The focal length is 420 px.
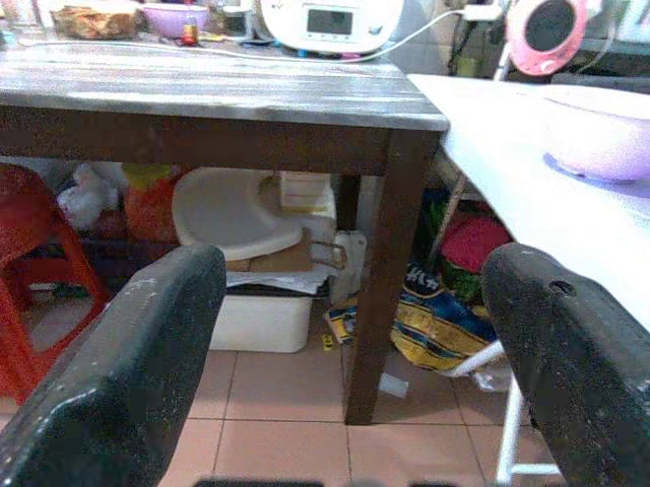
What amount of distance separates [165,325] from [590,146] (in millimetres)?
368

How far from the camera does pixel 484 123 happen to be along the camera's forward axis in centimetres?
50.0

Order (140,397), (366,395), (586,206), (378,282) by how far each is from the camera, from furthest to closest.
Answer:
(366,395) → (378,282) → (586,206) → (140,397)

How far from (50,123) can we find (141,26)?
499mm

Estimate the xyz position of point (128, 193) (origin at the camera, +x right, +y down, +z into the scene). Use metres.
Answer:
(-0.541, -0.136, 1.112)

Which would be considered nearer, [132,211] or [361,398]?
[361,398]

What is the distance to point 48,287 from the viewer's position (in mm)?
1172

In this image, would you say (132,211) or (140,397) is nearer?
(140,397)

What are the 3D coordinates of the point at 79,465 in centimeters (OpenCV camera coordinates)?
(-3.3, 2.9, 5.4)

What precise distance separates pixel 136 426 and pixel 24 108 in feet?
1.921

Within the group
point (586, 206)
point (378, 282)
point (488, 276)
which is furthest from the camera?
point (378, 282)

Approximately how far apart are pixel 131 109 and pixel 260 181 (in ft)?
2.397

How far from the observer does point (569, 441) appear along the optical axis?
0.228 feet

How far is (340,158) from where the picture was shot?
55.2cm

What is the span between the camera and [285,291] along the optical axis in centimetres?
95.6

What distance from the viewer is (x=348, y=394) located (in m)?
0.864

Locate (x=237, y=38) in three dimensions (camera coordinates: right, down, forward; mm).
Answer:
(-211, -476, 948)

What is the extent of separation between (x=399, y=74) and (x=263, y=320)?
2.044ft

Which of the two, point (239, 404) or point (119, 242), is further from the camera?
point (119, 242)

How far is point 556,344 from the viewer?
0.072 meters

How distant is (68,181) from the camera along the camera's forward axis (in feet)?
3.679

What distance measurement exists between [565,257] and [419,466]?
0.742m

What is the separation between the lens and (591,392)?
63 millimetres
